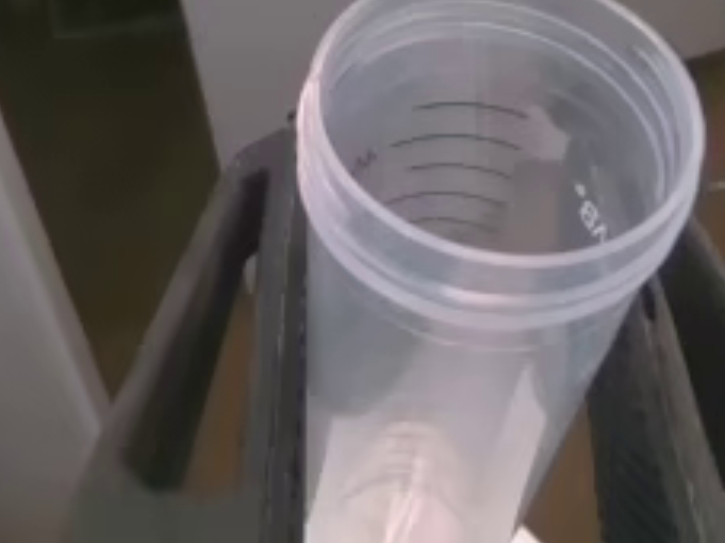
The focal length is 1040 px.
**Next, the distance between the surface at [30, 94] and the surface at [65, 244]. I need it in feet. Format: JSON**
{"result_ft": 1.8}

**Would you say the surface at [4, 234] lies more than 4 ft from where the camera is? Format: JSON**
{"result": false}

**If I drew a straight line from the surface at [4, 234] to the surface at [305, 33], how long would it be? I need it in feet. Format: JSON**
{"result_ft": 1.9}

